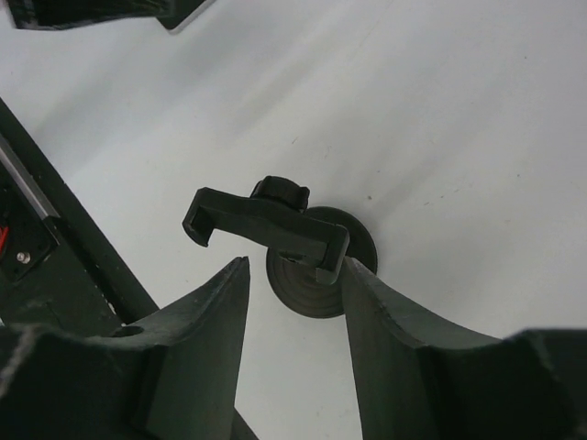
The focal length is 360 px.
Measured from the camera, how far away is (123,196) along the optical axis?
1.417 ft

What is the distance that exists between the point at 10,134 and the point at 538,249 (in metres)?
0.65

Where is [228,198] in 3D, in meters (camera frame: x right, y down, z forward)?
(-0.033, -0.012, 0.173)

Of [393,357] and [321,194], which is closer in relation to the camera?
[393,357]

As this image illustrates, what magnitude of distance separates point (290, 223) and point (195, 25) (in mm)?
404

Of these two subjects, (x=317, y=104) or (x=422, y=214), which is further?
(x=317, y=104)

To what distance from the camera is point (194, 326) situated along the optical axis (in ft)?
0.25

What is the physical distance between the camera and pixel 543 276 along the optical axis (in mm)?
329

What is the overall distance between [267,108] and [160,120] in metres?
0.14

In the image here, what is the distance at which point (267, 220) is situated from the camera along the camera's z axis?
165 mm

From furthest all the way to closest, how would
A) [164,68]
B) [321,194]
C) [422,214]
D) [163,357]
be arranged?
[164,68] → [321,194] → [422,214] → [163,357]

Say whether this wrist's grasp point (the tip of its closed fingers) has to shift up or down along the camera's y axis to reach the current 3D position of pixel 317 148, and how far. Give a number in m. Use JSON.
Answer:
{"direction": "up", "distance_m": 0.098}

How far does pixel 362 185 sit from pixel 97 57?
15.59 inches

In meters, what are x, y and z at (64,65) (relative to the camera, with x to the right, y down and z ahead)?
(-0.319, -0.215, 0.485)

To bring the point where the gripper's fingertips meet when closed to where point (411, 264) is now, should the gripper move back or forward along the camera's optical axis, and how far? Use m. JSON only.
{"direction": "forward", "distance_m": 0.204}

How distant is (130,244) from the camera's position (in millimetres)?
419

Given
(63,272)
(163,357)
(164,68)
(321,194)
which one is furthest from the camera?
(164,68)

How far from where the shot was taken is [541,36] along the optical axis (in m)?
0.37

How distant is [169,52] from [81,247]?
267 mm

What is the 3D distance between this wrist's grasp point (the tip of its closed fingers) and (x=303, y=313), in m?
0.22

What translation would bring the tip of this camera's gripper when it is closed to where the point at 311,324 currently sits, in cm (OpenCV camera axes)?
(1.5, 8.7, 21.3)

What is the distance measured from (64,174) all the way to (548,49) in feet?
1.89

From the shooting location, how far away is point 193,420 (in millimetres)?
75

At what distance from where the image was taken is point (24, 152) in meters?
0.47

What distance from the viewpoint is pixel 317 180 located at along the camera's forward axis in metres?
0.39

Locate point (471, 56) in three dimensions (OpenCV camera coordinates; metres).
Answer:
(0.186, -0.177, 0.378)

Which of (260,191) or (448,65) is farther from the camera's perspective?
(448,65)
